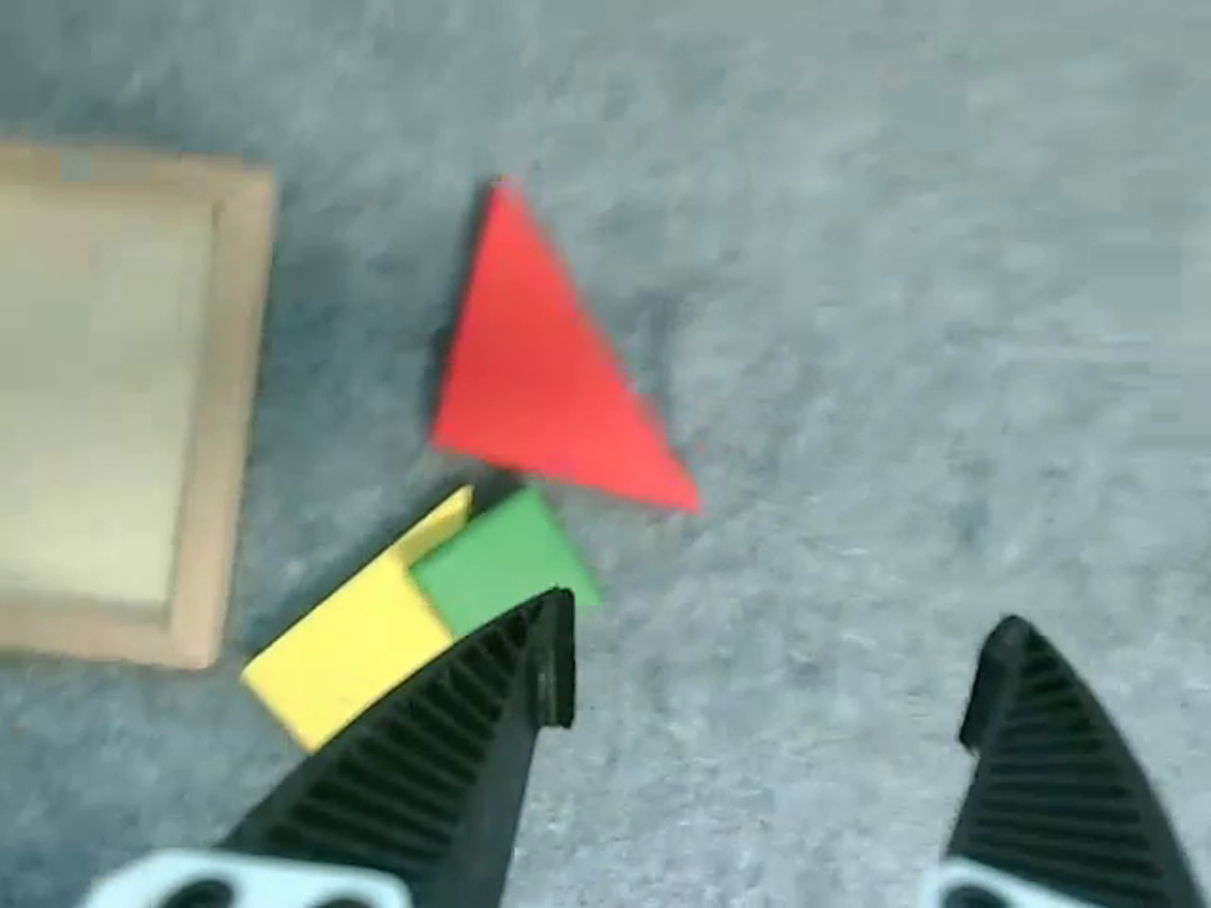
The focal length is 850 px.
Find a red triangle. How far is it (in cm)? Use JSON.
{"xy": [540, 379], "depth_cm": 21.0}
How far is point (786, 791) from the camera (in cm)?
22.0
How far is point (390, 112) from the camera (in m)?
0.215
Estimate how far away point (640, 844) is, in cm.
21.6
